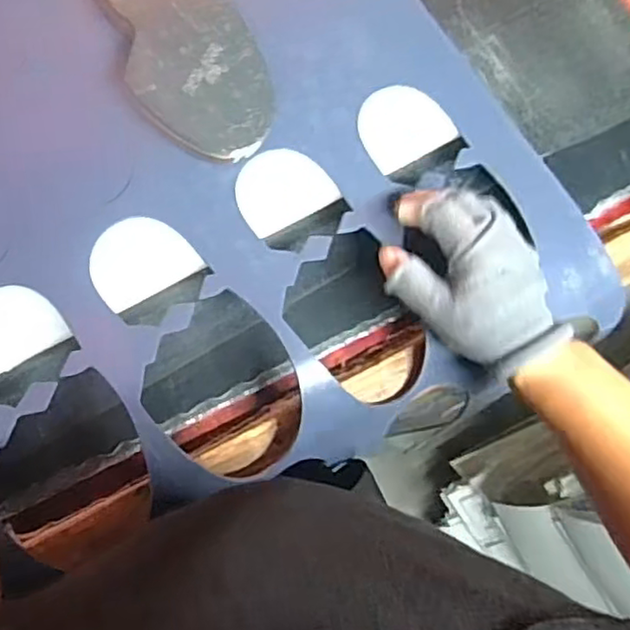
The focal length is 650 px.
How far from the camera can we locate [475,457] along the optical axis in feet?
4.297

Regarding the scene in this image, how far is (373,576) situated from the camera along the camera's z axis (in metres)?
0.235

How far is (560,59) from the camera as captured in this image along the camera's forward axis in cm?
59.9

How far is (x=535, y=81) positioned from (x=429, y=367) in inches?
10.69

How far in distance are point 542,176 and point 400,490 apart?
0.977m

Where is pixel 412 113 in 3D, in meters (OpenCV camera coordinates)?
(0.061, -0.155, 0.522)

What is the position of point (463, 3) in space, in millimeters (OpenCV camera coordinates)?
(110, -264, 584)

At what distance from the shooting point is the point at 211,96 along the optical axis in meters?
0.444

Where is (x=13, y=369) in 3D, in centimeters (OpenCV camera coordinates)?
(-20.2, 3.6, 39.1)

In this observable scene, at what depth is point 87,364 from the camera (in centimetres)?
39.0

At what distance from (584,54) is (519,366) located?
31.4cm

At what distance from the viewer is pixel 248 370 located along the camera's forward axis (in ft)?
1.531

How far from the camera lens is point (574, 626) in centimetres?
21.6

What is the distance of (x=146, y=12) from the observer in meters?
0.442

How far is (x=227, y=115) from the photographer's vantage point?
1.454ft
